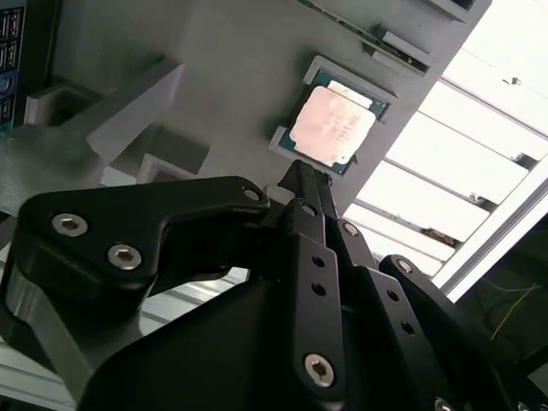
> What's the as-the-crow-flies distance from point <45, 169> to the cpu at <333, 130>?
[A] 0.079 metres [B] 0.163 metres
[B] 0.163 metres
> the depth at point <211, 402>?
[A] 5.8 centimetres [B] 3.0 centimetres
[A] 5.8 centimetres
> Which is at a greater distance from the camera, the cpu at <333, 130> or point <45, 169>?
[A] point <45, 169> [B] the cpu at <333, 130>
[B] the cpu at <333, 130>
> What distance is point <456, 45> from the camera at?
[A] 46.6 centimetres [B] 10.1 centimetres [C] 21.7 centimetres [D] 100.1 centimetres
[C] 21.7 centimetres
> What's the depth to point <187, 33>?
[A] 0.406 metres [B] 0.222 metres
[B] 0.222 metres
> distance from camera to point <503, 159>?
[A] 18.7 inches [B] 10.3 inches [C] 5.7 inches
[B] 10.3 inches
